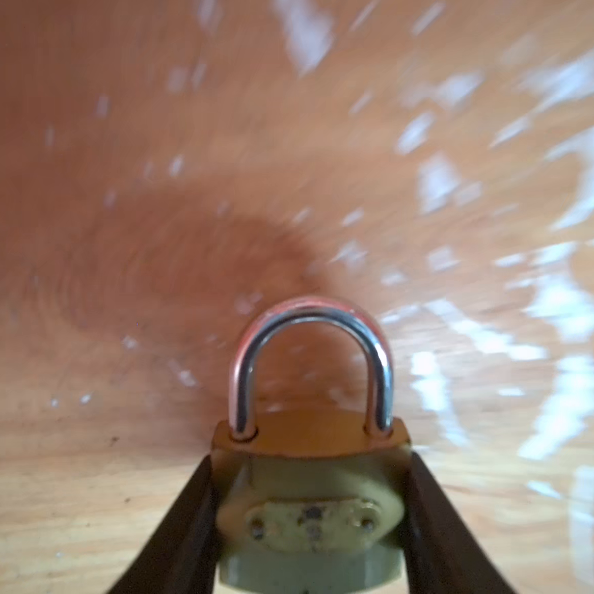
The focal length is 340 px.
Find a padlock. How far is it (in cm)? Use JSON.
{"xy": [311, 469], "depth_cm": 7.7}
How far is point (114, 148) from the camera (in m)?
0.095
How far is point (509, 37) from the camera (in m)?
0.093
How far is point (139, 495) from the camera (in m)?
0.117
